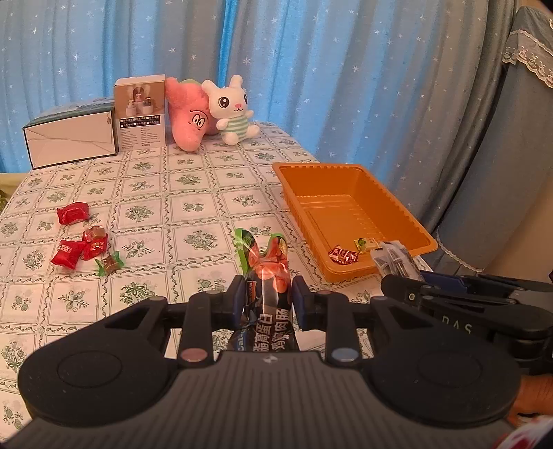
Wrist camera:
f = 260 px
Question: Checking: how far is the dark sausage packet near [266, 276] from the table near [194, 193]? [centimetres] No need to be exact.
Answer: Around 38 cm.

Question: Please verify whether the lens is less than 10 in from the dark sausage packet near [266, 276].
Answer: Yes.

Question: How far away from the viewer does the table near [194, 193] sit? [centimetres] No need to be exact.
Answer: Around 49 cm.

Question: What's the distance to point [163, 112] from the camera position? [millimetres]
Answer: Around 586 mm.

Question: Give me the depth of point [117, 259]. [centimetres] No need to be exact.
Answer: Around 32 cm.

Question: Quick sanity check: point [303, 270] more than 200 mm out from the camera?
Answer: Yes.

